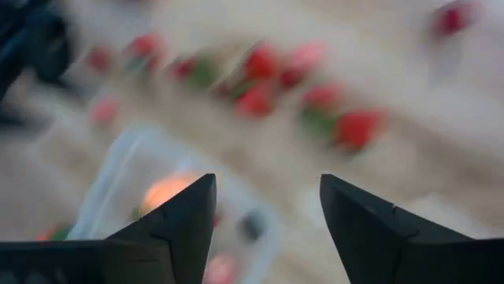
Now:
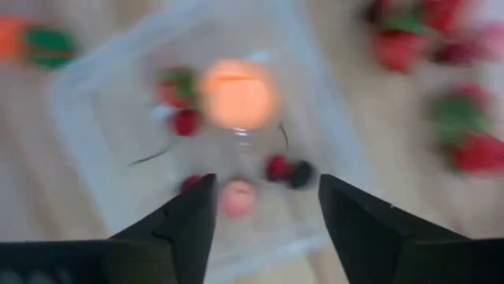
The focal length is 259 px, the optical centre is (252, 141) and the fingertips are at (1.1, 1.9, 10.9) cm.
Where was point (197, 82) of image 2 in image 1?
[141, 210]
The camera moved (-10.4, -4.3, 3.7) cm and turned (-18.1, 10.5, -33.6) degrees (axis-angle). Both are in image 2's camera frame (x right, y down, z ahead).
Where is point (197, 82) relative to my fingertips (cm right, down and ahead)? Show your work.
Match in image 1: (141, 210)
Lens distortion: small
Without the rotation = (141, 210) rotated by (18.1, -10.5, 33.6) degrees = (82, 38)
Shift in x = 82 - 197 = -115 px
Pixels from centre = 82 - 252 = -170 px
Depth = (focal length * move right - pixels from centre * move ahead) / shift = (259 * (-10.4) - (-170) * 3.7) / (-115) = (-2693.6 - (-629)) / (-115) = -2064.6 / (-115) = 18.0 cm
Right of the camera = (x - centre x) * depth / focal length = (197 - 252) * 18.0 / 259 = -3.8 cm
Down from the camera = (y - centre y) * depth / focal length = (82 - 141) * 18.0 / 259 = -4.1 cm
From the fingertips = (right, down, depth) - fingertips = (-3.8, -4.1, 18.0) - (1.1, 1.9, 10.9) = (-4.9, -6.0, 7.1) cm
Between the fingers? no
